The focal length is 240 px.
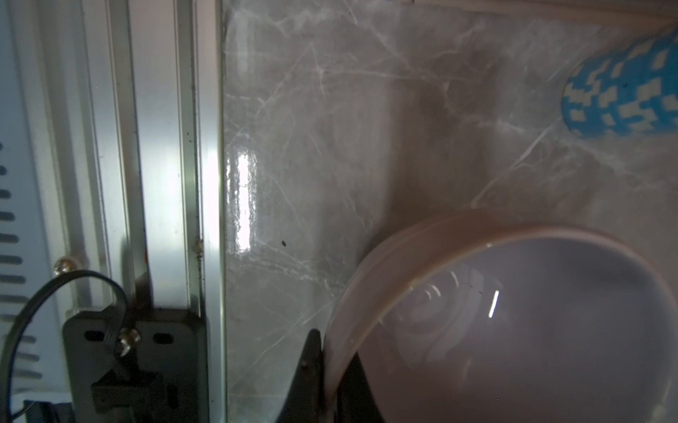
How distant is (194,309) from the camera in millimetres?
132

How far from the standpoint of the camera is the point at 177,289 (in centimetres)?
12.9

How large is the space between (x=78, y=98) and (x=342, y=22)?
0.127 metres

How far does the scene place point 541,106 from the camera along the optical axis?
4.72 inches

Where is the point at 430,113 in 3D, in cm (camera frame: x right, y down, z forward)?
(4.9, -4.4, 11.8)

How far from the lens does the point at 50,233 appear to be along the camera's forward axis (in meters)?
0.120

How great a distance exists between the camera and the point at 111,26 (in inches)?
4.17

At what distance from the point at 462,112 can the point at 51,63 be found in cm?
19.3

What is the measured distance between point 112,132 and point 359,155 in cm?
12.0

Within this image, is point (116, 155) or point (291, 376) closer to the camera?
point (116, 155)

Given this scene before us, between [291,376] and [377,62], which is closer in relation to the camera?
[377,62]

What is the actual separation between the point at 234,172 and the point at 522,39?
0.499 ft

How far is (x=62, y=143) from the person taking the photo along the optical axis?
11.3 cm

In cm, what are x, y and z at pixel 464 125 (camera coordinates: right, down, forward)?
(6.7, -3.9, 12.0)

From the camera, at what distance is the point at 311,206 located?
12.4 centimetres

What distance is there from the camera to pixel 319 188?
0.403ft

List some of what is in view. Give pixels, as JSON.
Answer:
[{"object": "glossy lilac bowl", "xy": [514, 330]}]
